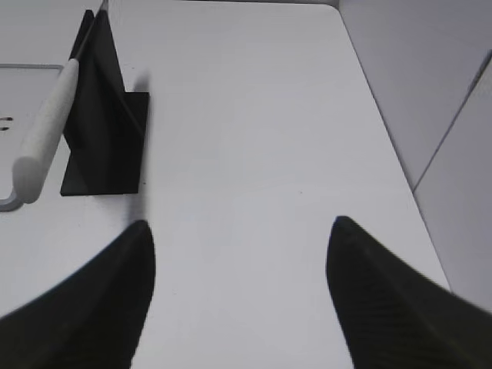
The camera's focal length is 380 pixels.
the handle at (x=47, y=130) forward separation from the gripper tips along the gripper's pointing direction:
15.1 cm
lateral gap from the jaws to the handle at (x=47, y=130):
13.1 cm left
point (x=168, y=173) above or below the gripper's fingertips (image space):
above
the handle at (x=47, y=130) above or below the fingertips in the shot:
above
